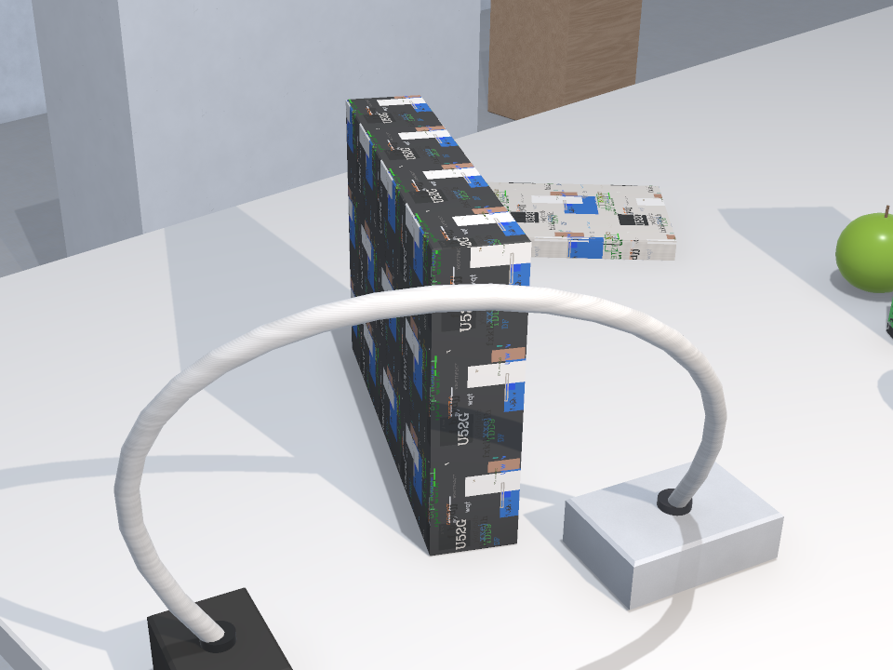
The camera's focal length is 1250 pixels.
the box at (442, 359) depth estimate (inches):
26.5
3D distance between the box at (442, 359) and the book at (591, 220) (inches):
19.8
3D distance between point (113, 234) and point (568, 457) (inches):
62.7
